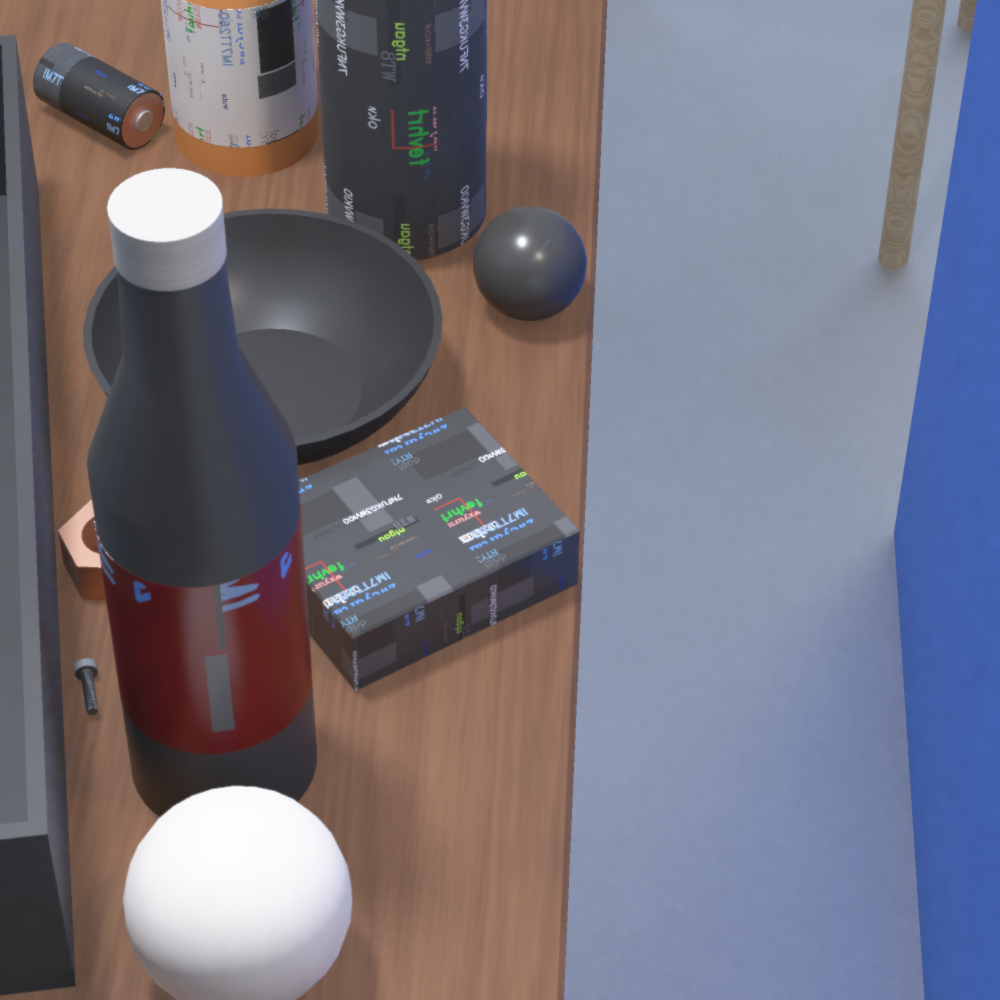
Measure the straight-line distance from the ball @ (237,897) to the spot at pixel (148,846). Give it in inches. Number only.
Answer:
1.4
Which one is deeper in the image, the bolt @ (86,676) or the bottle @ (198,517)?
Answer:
bolt
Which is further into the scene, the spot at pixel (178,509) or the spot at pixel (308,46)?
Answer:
spot at pixel (308,46)
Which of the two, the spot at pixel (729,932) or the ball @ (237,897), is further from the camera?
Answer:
spot at pixel (729,932)
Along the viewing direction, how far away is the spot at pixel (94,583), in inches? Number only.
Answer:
36.4
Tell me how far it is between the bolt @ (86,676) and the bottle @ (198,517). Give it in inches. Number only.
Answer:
6.2
